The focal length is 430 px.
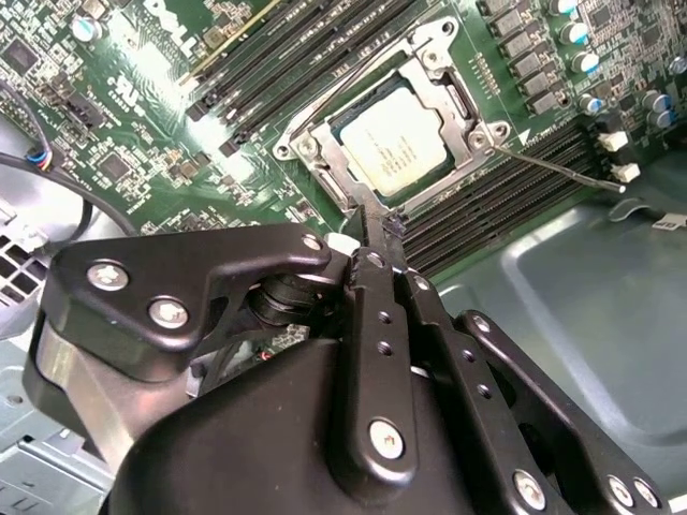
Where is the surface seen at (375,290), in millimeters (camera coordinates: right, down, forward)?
(8, 9, 104)

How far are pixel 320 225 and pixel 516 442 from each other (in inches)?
6.88

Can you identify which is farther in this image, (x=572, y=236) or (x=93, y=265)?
(x=572, y=236)

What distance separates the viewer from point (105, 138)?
0.680ft

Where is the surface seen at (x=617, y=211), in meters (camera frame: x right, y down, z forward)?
(0.141, -0.022, 0.215)

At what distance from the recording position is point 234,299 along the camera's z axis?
96 millimetres

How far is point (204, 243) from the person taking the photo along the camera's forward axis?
0.297 feet

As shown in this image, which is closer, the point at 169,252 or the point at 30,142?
the point at 169,252

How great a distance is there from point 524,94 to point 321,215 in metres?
0.117

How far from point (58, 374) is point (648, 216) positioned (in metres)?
0.243

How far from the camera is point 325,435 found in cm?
6.7

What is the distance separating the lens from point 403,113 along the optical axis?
7.79 inches

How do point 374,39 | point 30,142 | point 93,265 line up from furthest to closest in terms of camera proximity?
1. point 30,142
2. point 374,39
3. point 93,265

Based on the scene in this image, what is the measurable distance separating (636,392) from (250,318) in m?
0.144

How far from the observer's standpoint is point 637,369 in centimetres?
16.0

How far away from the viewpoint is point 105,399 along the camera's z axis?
0.064 m

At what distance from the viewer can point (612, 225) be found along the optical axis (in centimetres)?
21.7

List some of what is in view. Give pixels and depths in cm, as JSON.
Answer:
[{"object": "cpu cover", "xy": [461, 105], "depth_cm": 19.9}]
